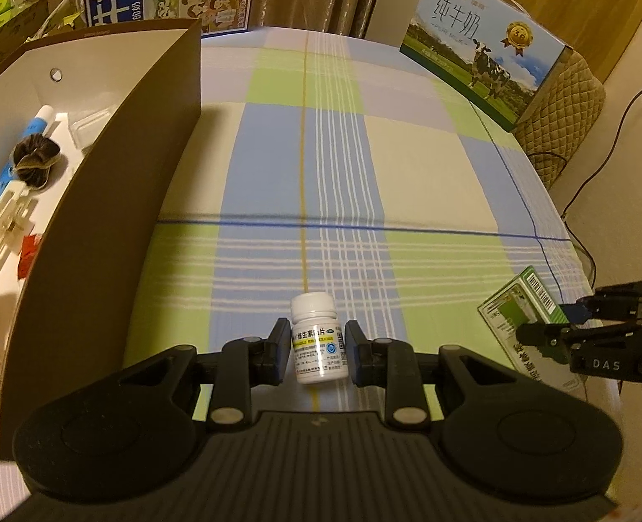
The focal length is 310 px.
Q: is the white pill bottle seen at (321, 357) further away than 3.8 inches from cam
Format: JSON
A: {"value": true}
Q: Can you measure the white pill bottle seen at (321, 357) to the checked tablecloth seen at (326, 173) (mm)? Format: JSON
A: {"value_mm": 201}
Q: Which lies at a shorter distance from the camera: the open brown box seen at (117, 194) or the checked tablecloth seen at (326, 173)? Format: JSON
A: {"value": "open brown box"}
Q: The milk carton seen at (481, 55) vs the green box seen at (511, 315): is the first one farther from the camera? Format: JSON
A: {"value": true}
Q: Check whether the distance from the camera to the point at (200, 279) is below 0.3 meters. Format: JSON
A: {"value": true}
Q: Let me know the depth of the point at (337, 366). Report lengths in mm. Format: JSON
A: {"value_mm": 137}
